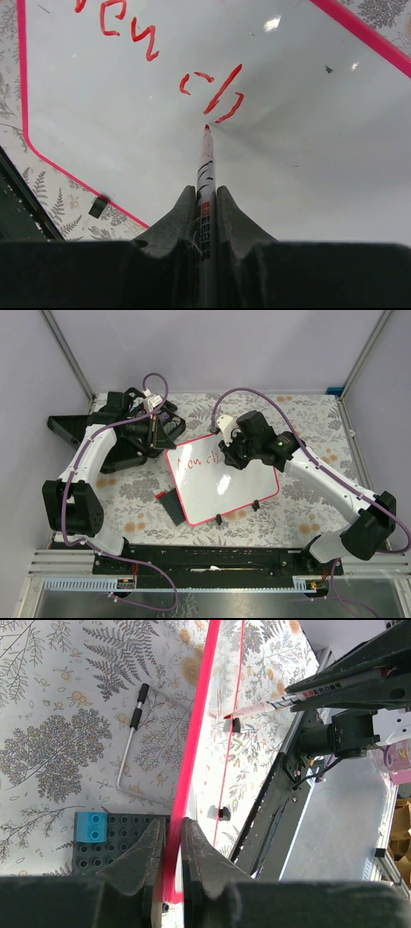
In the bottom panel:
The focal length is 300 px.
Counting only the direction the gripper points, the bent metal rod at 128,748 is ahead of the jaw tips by 20.1 cm.
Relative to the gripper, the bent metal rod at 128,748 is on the left.
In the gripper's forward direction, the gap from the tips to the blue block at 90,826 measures 9.0 cm.
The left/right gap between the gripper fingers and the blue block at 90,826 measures 9.3 cm to the left.
